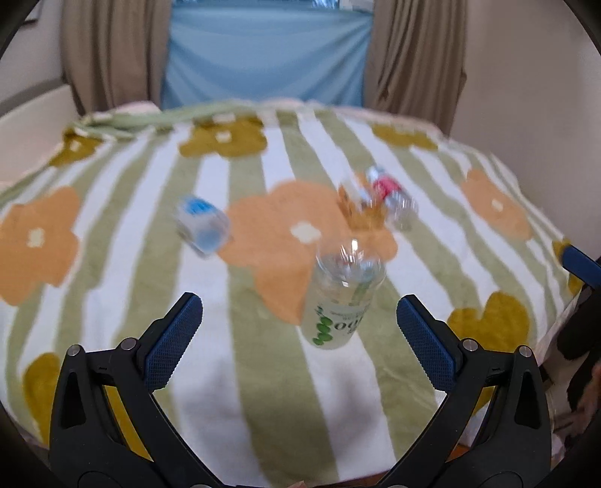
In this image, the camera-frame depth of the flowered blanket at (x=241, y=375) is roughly 18.0cm.
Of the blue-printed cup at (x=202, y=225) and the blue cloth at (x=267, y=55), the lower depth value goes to the blue-printed cup.
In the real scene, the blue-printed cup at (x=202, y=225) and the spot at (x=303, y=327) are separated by 17.3cm, point to point.
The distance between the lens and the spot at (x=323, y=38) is 84.9cm.
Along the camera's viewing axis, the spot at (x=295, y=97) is 104.8cm out.
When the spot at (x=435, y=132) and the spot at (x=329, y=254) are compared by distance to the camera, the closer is the spot at (x=329, y=254).
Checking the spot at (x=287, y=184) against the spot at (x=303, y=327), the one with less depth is the spot at (x=303, y=327).
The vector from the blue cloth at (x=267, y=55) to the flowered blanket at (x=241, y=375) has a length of 117.7cm.
